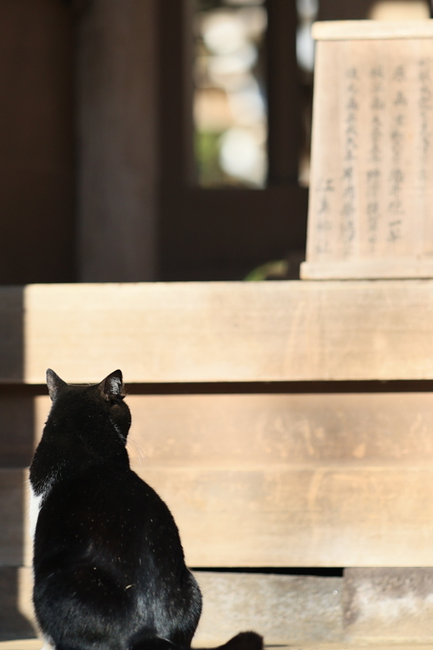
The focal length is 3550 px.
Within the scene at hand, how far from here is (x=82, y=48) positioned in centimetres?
1552

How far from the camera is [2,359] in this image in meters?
11.6

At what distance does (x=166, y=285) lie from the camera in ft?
36.7

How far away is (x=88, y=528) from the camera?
857 centimetres

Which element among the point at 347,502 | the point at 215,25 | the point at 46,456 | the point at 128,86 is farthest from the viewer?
the point at 215,25

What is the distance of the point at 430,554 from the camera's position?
10765mm

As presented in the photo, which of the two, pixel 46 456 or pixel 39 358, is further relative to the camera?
pixel 39 358

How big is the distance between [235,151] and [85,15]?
2346cm

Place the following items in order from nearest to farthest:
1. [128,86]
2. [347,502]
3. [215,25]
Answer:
[347,502] < [128,86] < [215,25]

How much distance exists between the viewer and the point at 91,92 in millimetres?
15536

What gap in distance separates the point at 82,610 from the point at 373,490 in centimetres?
269

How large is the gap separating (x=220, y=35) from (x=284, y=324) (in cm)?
2568

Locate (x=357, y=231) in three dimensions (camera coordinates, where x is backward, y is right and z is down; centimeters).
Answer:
(-1120, 44, -30)

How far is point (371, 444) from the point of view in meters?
11.1

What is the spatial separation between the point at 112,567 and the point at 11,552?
10.2 ft

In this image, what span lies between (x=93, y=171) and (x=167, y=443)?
14.0ft

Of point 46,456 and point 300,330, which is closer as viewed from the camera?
point 46,456

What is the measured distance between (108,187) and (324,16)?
1.32m

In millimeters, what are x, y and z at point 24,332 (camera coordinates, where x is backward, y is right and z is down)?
(-11528, -624, 23)

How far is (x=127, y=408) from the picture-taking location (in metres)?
9.43

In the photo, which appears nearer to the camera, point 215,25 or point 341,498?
point 341,498

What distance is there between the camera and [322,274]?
36.4 feet

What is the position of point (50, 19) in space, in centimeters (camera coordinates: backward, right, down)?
(-1524, -71, -131)
